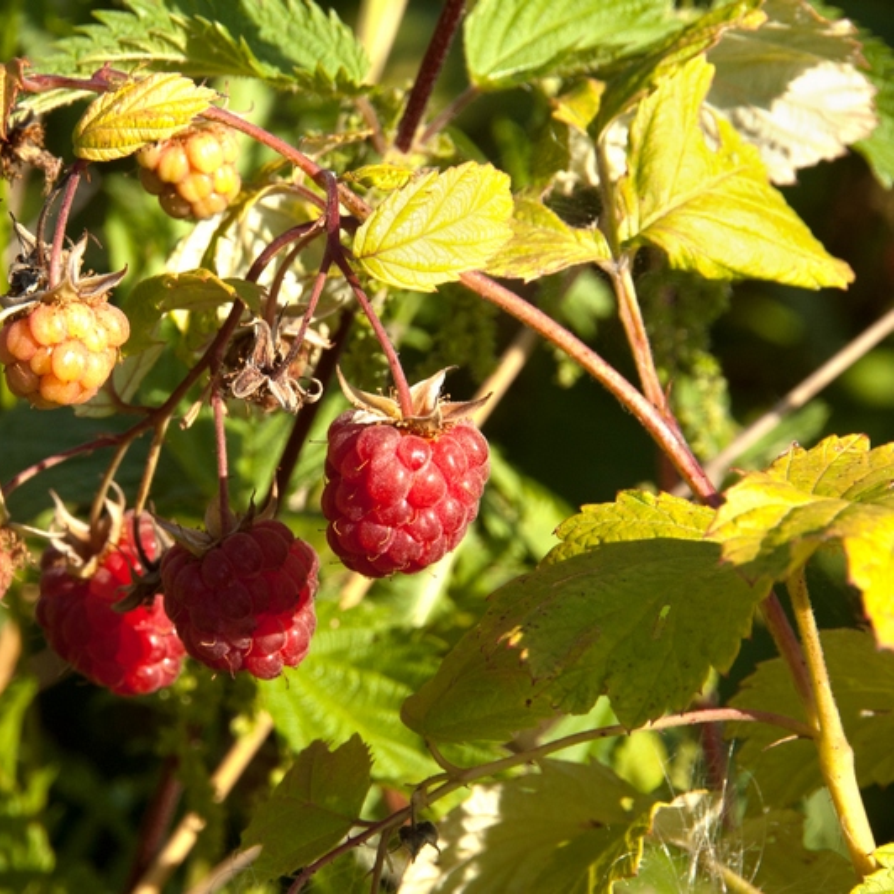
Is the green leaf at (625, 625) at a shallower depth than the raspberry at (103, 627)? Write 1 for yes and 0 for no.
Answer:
1
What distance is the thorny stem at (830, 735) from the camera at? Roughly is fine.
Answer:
21 cm
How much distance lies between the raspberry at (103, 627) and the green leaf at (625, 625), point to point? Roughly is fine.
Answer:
7 cm
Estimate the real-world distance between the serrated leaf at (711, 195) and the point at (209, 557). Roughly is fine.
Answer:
7 cm
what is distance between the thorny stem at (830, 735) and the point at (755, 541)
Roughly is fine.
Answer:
3 cm
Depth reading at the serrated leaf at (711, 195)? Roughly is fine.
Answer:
24 cm
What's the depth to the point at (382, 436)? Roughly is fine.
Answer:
22 cm
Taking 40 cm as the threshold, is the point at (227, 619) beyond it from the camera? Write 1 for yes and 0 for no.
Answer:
0
